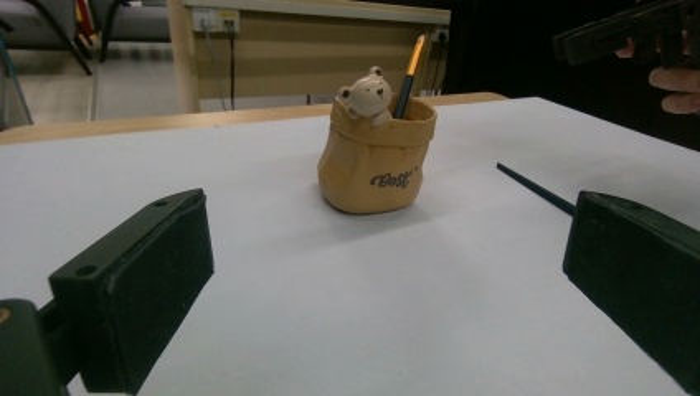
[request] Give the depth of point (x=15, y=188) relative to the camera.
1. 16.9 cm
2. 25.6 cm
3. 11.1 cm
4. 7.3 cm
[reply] 2
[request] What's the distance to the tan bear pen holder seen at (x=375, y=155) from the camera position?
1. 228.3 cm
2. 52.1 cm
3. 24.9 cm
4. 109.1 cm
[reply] 3
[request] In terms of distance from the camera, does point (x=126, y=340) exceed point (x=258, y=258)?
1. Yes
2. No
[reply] 2
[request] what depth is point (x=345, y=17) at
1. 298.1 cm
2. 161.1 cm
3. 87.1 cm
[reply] 2
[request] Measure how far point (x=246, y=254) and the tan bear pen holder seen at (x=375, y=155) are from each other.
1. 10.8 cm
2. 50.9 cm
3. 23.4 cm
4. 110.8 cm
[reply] 1
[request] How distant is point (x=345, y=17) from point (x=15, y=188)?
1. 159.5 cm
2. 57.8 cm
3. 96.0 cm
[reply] 1
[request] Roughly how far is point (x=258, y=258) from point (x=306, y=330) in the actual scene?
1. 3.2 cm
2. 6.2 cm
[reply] 2
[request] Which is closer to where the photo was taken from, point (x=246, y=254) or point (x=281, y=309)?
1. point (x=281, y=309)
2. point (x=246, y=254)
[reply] 1
